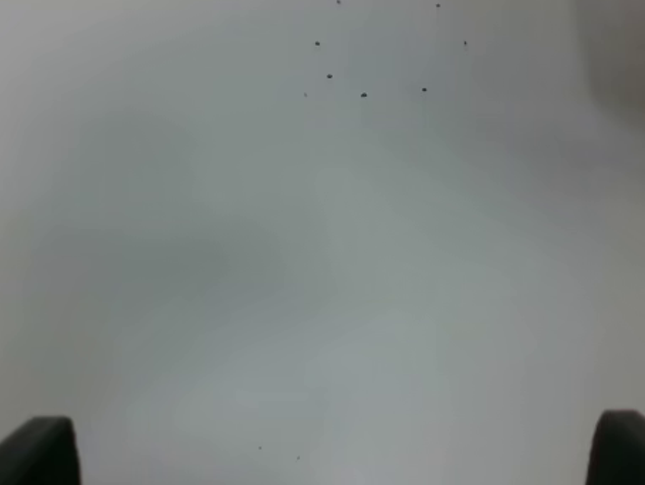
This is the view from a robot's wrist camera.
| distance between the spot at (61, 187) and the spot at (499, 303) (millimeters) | 228 |
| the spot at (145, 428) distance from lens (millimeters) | 371 |
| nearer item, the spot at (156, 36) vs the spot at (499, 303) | spot at (499, 303) |
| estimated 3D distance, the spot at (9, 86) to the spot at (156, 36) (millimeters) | 88 |
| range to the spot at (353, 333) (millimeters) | 396 |
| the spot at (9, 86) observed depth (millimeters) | 485 |
